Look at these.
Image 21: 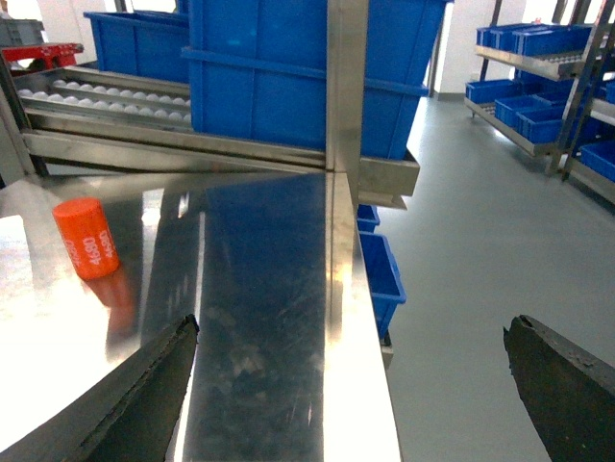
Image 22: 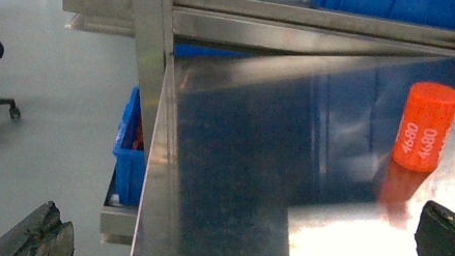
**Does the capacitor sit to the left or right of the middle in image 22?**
right

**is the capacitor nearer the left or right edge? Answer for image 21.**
left

